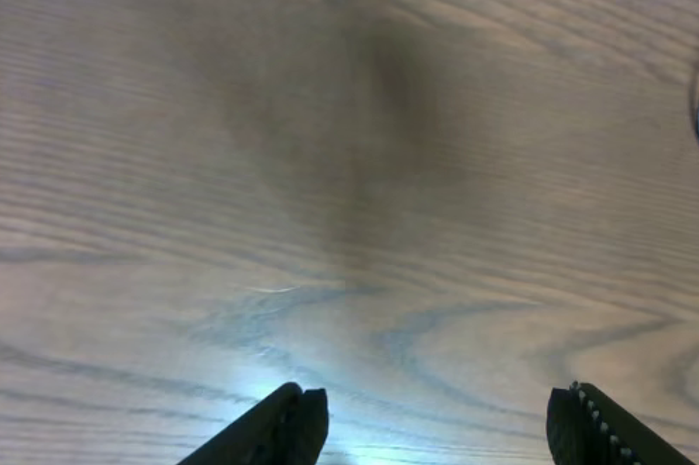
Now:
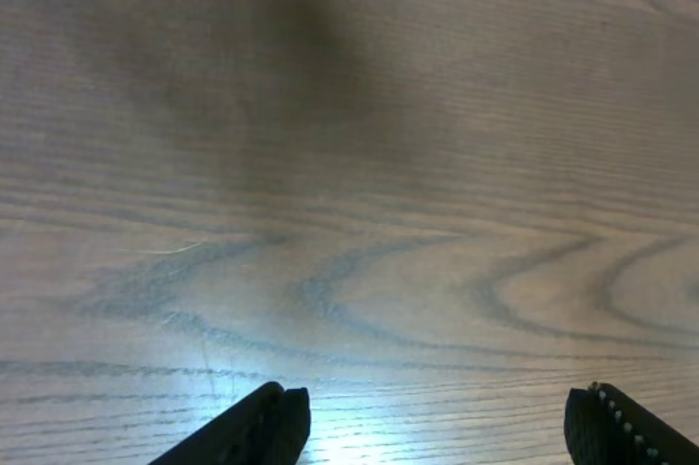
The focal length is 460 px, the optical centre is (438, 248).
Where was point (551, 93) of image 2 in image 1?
[639, 174]
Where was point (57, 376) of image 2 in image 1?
[164, 393]
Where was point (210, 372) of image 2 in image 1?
hidden
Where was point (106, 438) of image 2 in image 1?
hidden
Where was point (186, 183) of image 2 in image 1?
[296, 231]
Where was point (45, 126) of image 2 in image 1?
[190, 171]
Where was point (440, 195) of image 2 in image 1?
[522, 262]
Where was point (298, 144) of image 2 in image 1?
[397, 204]
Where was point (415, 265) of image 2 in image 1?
[491, 328]
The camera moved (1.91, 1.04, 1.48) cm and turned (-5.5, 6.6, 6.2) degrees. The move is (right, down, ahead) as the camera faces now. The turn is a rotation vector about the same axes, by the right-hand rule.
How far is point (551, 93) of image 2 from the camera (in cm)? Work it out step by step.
Match in image 1: (639, 174)
Lens distortion: small
Without the rotation = (639, 174) rotated by (5.5, -6.6, -6.2) degrees = (571, 114)
Disparity in y = 114 − 93 = 21 px
Pixels from centre = 114 − 248 = -134 px
Depth = (focal length × move down − pixels from centre × move ahead) ÷ disparity = (460 × 1.04 − (-134) × 1.48) ÷ 21 = (478.4 − (-198.32)) ÷ 21 = 676.72 ÷ 21 = 32.2 cm
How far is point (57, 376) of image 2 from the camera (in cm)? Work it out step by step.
Match in image 1: (164, 393)
Lens distortion: small
Without the rotation = (164, 393) rotated by (5.5, -6.6, -6.2) degrees = (113, 388)
Disparity in x = 113 − 57 = 56 px
Pixels from centre = 113 − 438 = -325 px
Depth = (focal length × move right − pixels from centre × move ahead) ÷ disparity = (460 × 1.91 − (-325) × 1.48) ÷ 56 = (878.6 − (-481)) ÷ 56 = 1359.6 ÷ 56 = 24.3 cm
